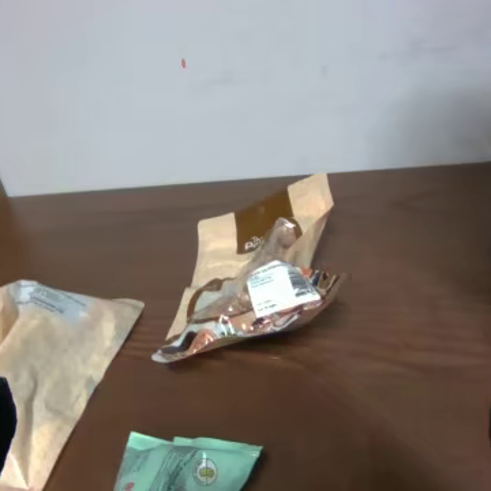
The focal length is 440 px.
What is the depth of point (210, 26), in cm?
54.7
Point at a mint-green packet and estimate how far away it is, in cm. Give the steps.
Pixel: (186, 464)
Opposite edges: (123, 461), (255, 461)
Size in pixels = 255 − 123 = 132 px
True size ≈ 7.7 cm
Depth = focal length × true size / size in pixels = 440 × 7.7 / 132 = 25.7 cm
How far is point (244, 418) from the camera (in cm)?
29.7
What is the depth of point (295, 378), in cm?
31.9
